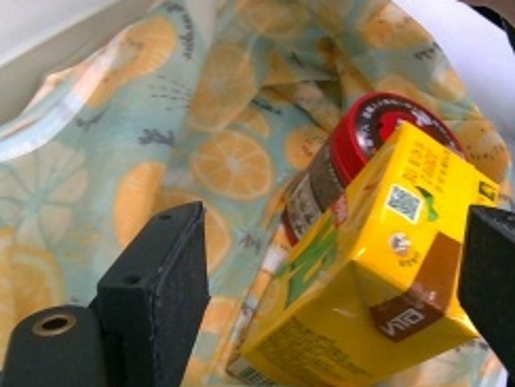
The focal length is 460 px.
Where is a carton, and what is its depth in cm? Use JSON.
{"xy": [357, 295], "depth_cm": 12.5}
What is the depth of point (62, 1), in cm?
26.0
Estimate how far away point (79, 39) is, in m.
0.217
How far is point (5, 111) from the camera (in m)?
0.198
